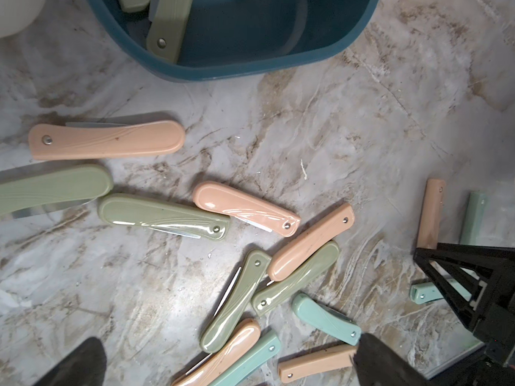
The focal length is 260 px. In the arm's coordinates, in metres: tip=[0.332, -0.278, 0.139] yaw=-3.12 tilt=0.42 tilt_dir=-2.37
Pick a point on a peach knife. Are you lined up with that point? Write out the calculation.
Peach knife: pixel (218, 198)
Spot straight below the gripper: (183, 240)
Offset right in the image ≈ 0.027 m
Offset up in the image ≈ 0.033 m
Image right, in the arm's axes = (cos(yaw), sin(yaw)) = (cos(-3.12), sin(-3.12)) = (-1.000, -0.022)
Image up, in the arm's axes = (-sin(yaw), cos(yaw)) = (0.022, -1.000)
Move = offset right * image right + offset up * image up = 0.027 * (-1.000, -0.022) + 0.033 * (0.022, -1.000) = (-0.026, -0.034) m
New position = tip + move = (0.332, -0.278) + (-0.026, -0.034) = (0.306, -0.312) m
Distance to move = sqrt((-0.026)^2 + (-0.034)^2) = 0.043 m
Lined up (within 0.02 m)? 0.043 >= 0.02, so no
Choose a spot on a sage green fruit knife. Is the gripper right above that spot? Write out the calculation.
Sage green fruit knife: pixel (56, 190)
Spot straight below the gripper: (183, 240)
Offset right in the image ≈ -0.084 m
Offset up in the image ≈ 0.044 m
Image right, in the arm's axes = (cos(yaw), sin(yaw)) = (cos(-3.12), sin(-3.12)) = (-1.000, -0.022)
Image up, in the arm's axes = (-sin(yaw), cos(yaw)) = (0.022, -1.000)
Move = offset right * image right + offset up * image up = -0.084 * (-1.000, -0.022) + 0.044 * (0.022, -1.000) = (0.085, -0.042) m
New position = tip + move = (0.332, -0.278) + (0.085, -0.042) = (0.417, -0.320) m
Distance to move = sqrt(0.085^2 + (-0.042)^2) = 0.095 m
Lined up (within 0.02 m)? 0.095 >= 0.02, so no
